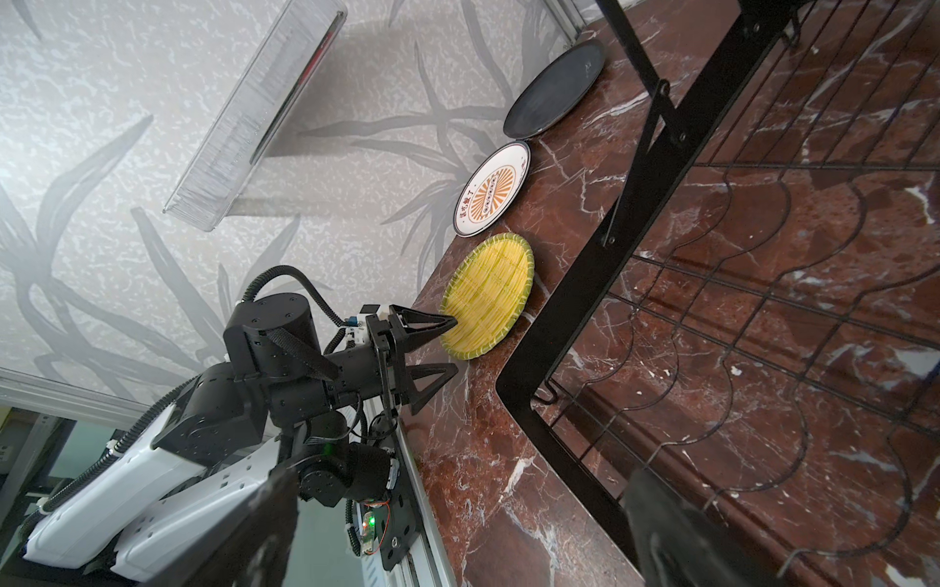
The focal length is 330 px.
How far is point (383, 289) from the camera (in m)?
0.714
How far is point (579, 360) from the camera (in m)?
0.321
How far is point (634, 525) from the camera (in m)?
0.091
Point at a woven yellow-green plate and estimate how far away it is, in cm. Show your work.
Location: (487, 290)
Endpoints: (449, 354), (522, 238)
Span in pixels = √((522 - 449)² + (354 - 238)²) = 137 px
Actual span ≈ 17.7 cm
Depth = focal length · actual span / span in pixels = 330 · 17.7 / 137 = 42.6 cm
